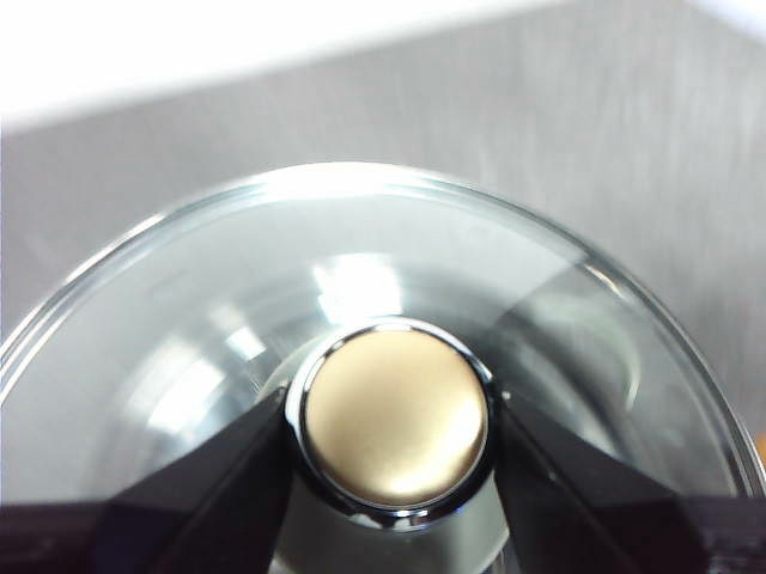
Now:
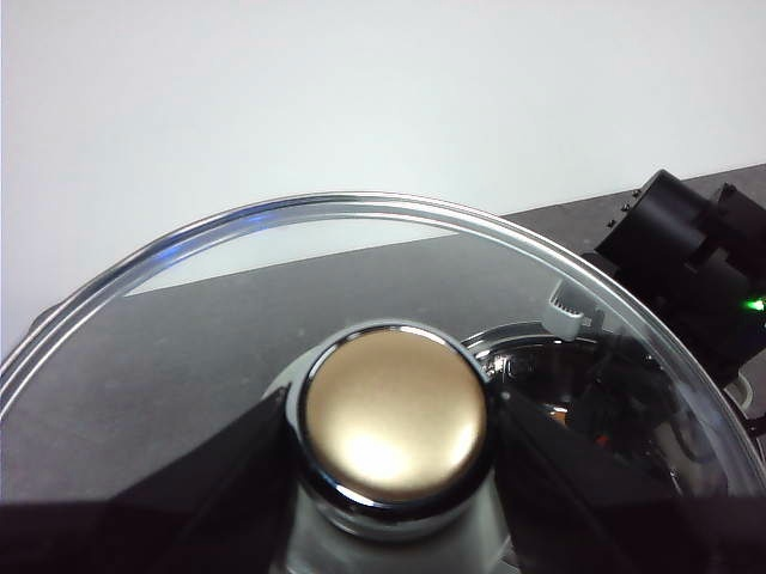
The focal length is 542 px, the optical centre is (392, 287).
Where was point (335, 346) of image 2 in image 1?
moved
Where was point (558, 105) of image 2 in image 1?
out of view
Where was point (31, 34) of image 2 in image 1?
out of view
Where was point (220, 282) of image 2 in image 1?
out of view
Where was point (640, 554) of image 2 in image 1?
on the gripper
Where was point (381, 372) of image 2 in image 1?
moved
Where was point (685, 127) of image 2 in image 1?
out of view
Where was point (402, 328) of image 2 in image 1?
moved
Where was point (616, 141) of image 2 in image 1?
out of view
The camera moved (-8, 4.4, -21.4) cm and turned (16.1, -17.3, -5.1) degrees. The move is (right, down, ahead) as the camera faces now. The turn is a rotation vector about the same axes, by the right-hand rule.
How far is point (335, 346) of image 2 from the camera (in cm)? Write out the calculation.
Same point in image 1: it moved, so can't triangulate
Depth by eye ≈ 11.0 cm
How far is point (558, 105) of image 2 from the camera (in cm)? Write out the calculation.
Same point in image 1: out of view, so can't triangulate
Depth by eye ≈ 84.1 cm
